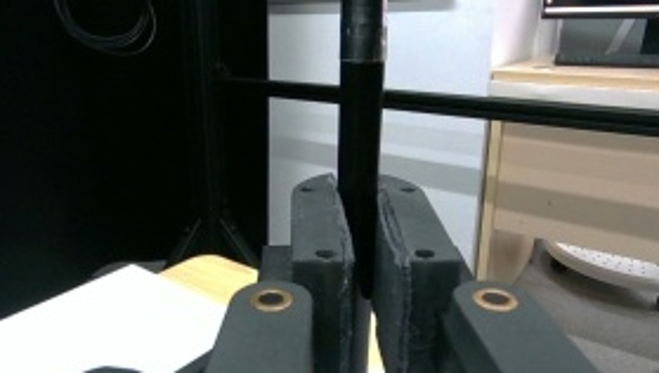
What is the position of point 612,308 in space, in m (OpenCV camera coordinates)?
(0.869, 0.374, 1.598)

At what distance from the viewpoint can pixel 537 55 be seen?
5.234 ft

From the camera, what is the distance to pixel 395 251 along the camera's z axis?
0.268 ft

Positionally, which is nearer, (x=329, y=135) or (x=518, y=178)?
(x=518, y=178)

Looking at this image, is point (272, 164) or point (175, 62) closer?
point (175, 62)

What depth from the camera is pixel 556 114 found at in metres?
0.922

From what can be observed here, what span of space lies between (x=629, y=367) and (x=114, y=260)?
4.626ft

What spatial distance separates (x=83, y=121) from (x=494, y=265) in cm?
119.5

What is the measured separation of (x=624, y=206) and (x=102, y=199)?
1.314 meters

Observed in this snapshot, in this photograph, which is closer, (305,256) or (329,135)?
(305,256)

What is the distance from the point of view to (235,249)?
4.923ft

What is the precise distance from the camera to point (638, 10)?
4.583ft

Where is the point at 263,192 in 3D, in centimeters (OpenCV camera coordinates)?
(-18.9, 1.7, 145.6)

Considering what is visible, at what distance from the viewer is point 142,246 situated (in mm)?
1513

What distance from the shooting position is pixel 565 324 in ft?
4.972

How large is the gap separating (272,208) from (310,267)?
1703mm

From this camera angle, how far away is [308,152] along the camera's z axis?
163.5 centimetres
